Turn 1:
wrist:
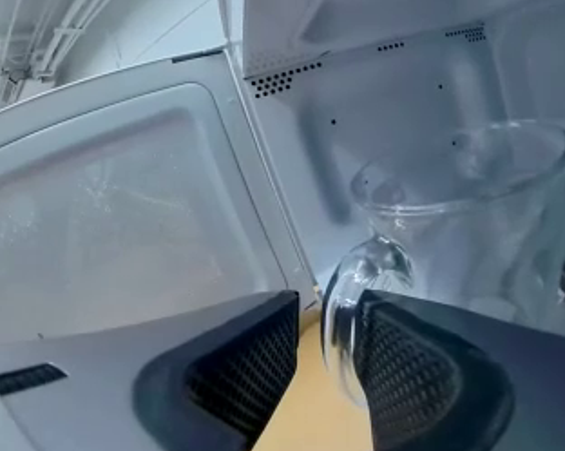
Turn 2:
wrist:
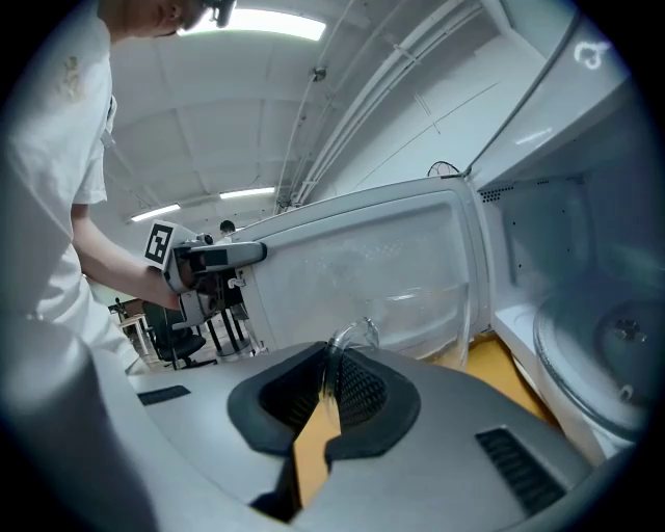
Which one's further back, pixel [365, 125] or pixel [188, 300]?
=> Pixel [365, 125], by depth.
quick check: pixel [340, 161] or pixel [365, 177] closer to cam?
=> It's pixel [365, 177].
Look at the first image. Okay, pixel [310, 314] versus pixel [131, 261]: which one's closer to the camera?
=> Looks like pixel [131, 261].
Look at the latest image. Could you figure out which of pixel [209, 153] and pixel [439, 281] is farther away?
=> Looks like pixel [209, 153].
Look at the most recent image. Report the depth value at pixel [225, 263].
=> 17 cm from the camera.
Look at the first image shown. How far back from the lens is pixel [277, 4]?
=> It's 8 cm away.
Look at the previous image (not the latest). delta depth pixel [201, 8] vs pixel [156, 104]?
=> Estimated 167 cm.
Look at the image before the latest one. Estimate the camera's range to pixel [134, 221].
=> Its depth is about 19 cm.
